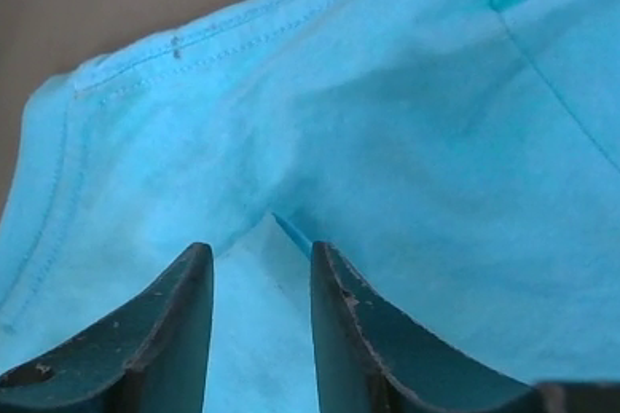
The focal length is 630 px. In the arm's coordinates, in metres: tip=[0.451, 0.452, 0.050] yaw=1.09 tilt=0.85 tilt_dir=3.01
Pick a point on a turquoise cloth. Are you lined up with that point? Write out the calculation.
Turquoise cloth: at (518, 102)
Where the gripper would land if lowered straight down: (287, 240)
Offset right in the image: about 0.058 m
Offset up in the image: about 0.037 m
Image right, in the arm's axes = (cos(yaw), sin(yaw)) = (cos(1.09), sin(1.09)) = (0.462, 0.887)
Image up, in the arm's axes = (-sin(yaw), cos(yaw)) = (-0.887, 0.462)
Move = offset right * image right + offset up * image up = 0.058 * (0.462, 0.887) + 0.037 * (-0.887, 0.462) = (-0.006, 0.069) m
Goal = tip + move = (0.451, 0.452) + (-0.006, 0.069) = (0.445, 0.521) m
Length of the move = sqrt((-0.006)^2 + 0.069^2) = 0.069 m
Lined up (within 0.02 m)? 0.069 >= 0.02, so no
